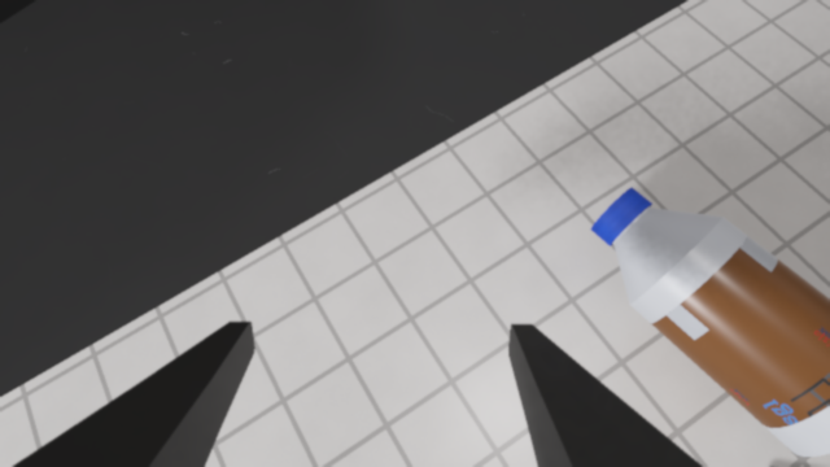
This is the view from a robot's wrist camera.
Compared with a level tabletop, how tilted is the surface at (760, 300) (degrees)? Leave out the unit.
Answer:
11
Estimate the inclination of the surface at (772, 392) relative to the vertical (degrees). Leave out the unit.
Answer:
29
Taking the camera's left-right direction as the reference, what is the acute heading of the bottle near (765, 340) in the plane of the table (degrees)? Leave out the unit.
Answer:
49
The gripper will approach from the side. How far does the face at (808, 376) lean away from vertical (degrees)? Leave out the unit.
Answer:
58
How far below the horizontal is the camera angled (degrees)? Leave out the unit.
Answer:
66
